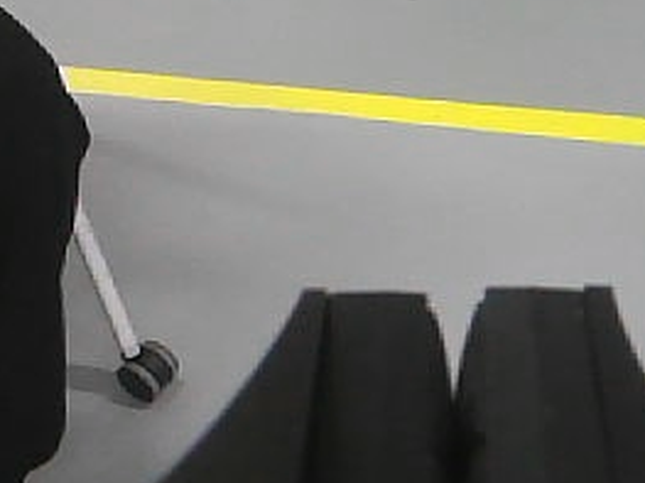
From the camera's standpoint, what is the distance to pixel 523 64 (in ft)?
5.369

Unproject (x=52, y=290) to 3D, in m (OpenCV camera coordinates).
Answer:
(-0.202, 0.034, 0.970)

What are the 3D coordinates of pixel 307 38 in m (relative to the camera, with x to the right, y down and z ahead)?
(-0.023, -0.295, 1.757)

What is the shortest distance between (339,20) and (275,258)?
50.4 centimetres

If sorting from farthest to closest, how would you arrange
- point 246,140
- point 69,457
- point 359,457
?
point 246,140 > point 69,457 > point 359,457

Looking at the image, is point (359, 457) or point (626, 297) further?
point (626, 297)

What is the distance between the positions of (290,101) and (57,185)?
750 mm

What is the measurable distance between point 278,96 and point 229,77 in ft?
0.308

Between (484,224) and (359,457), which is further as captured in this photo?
(484,224)

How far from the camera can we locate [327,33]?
5.780 feet

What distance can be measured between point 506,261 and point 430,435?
4.171 feet

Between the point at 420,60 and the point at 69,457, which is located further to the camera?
the point at 420,60

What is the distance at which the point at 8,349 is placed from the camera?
0.964 meters

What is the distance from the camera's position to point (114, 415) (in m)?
1.287

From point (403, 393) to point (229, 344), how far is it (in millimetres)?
1232

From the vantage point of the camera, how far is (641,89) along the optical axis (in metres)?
1.565

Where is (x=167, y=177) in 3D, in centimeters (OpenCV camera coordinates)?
(-19.1, -8.1, 155.2)

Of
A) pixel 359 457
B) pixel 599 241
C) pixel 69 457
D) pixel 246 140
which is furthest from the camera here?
pixel 246 140

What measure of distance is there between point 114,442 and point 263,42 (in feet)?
2.291

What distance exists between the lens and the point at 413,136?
5.090 ft

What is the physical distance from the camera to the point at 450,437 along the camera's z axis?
0.107m

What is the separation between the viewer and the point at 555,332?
0.113 m

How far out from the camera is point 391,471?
0.337 ft
